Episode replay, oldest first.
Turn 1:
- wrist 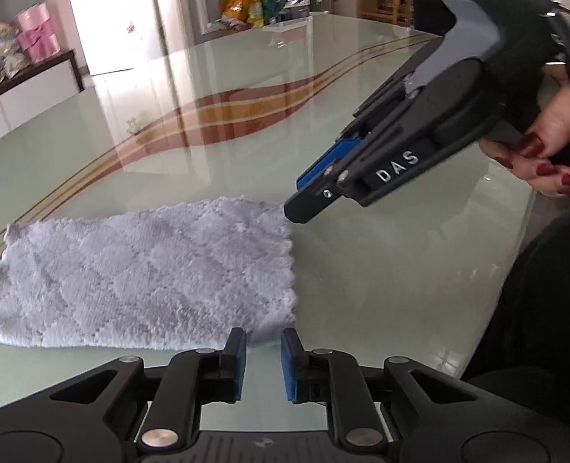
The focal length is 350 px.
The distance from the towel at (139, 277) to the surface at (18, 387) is 105 mm.
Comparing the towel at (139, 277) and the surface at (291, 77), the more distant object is the surface at (291, 77).
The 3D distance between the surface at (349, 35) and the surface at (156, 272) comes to 697 mm.
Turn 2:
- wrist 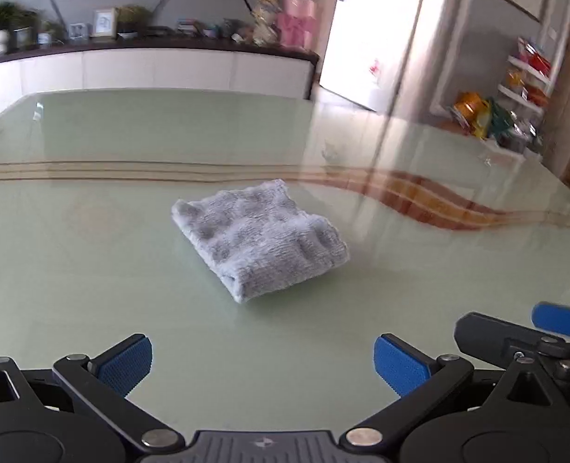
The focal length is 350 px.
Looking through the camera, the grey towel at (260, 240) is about 237 mm away.
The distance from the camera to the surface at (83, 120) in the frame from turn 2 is 411 mm.
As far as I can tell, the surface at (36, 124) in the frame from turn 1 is 439 mm from the camera.
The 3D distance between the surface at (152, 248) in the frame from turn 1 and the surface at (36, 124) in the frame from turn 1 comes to 440 mm.
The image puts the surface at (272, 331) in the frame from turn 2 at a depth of 199 mm.
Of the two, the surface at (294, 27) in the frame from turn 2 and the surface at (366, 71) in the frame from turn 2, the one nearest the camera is the surface at (294, 27) in the frame from turn 2.
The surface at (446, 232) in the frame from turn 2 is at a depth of 336 mm.
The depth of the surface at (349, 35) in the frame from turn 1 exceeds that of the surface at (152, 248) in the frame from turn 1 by 468 mm.
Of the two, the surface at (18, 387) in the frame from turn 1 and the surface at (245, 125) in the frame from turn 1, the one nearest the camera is the surface at (18, 387) in the frame from turn 1.
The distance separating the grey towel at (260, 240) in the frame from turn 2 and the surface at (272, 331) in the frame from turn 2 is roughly 66 mm.
